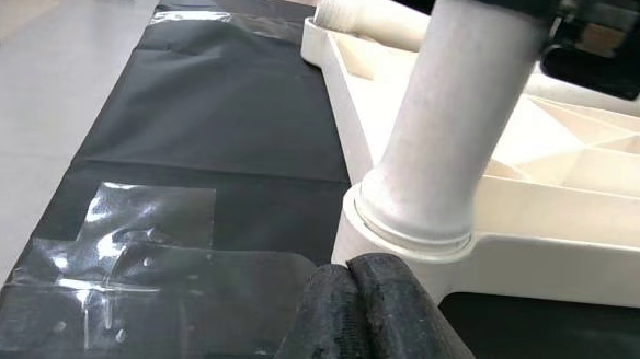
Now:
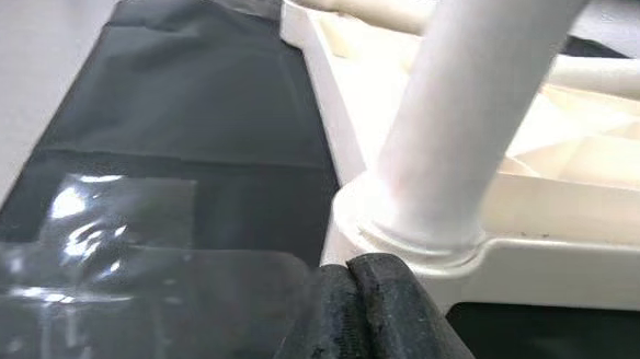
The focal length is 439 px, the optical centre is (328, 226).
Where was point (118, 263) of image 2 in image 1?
[148, 259]
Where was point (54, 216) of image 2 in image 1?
[91, 218]
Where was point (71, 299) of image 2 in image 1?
[107, 289]
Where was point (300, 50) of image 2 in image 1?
[320, 69]
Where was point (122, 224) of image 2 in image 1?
[151, 226]
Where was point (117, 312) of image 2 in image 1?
[147, 301]
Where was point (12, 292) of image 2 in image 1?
[57, 282]
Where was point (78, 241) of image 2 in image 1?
[113, 240]
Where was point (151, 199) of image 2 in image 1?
[177, 205]
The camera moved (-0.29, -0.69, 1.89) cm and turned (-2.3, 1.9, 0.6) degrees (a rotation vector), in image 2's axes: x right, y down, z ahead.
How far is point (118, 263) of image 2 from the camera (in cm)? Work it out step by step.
Match in image 1: (148, 259)
Lens distortion: small
Corrected for the turn = (148, 259) rotated by (2.3, -1.9, -0.6) degrees = (131, 244)
Disparity in y = 244 - 263 = -19 px
Pixels from centre = 244 - 226 = 18 px
Depth = (focal length × move down - pixels from centre × move ahead) / disparity = (439 × (-0.69) - 18 × 1.89) / (-19) = (-302.91 - 34.02) / (-19) = -336.93 / (-19) = 17.7 cm
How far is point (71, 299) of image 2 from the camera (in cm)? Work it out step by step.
Match in image 1: (107, 289)
Lens distortion: small
Corrected for the turn = (107, 289) rotated by (2.3, -1.9, -0.6) degrees = (90, 274)
Disparity in y = 274 - 299 = -25 px
Pixels from centre = 274 - 226 = 48 px
Depth = (focal length × move down - pixels from centre × move ahead) / disparity = (439 × (-0.69) - 48 × 1.89) / (-25) = (-302.91 - 90.72) / (-25) = -393.63 / (-25) = 15.7 cm
